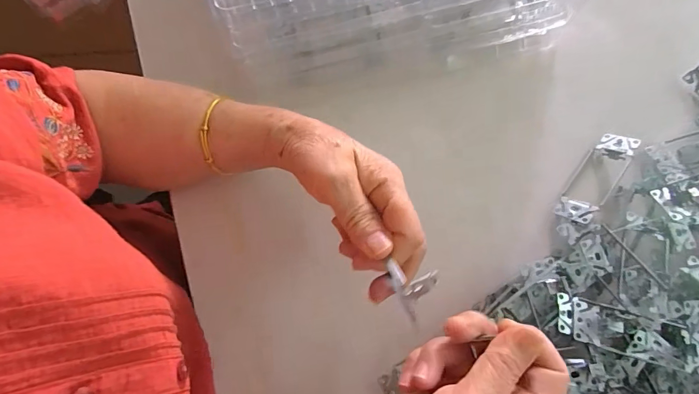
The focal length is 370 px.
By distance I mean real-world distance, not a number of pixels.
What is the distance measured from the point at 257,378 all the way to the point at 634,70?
50.1 cm

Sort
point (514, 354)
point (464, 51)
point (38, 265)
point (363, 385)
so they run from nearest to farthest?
point (38, 265) → point (514, 354) → point (363, 385) → point (464, 51)

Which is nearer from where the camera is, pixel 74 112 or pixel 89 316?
pixel 89 316

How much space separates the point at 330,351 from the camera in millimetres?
345

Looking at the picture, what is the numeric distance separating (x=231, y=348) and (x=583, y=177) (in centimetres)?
38.4

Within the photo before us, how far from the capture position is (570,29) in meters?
0.401

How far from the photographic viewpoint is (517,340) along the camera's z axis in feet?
0.764

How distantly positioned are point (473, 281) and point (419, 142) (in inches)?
5.74

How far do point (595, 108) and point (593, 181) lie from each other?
81mm

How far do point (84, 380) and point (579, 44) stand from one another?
51.6 cm

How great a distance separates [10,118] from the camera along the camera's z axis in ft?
0.775

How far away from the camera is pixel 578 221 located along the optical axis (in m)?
0.351

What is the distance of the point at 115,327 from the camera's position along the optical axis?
0.213 meters

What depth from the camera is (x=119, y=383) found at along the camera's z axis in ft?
0.697

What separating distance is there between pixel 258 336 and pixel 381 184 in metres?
0.201

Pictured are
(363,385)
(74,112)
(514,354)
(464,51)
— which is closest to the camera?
(514,354)

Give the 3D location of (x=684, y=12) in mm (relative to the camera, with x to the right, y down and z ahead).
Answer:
(375, -206, 418)

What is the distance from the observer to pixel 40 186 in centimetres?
22.7

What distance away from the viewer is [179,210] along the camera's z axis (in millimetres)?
353

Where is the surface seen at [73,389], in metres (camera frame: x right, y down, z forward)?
(-0.144, 0.100, 0.195)

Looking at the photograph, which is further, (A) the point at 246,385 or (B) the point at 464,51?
(B) the point at 464,51

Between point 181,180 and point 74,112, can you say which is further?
point 181,180

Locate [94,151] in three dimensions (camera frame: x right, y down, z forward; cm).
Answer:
(-20.6, -3.7, 30.1)
